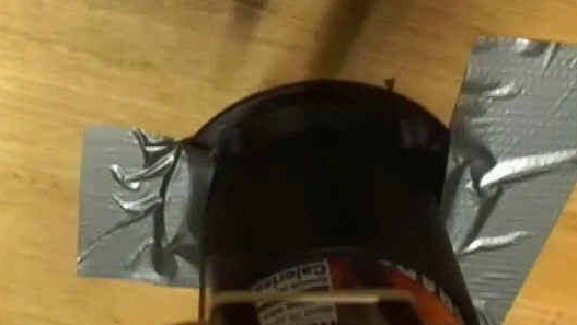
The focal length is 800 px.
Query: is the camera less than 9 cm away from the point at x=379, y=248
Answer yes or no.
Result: no
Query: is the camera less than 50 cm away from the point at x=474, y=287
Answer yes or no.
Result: yes
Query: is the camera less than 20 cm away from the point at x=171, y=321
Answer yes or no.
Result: no
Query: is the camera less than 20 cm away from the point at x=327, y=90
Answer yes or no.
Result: no
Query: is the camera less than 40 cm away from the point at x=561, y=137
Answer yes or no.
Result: yes
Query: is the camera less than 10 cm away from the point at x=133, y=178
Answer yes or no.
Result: no
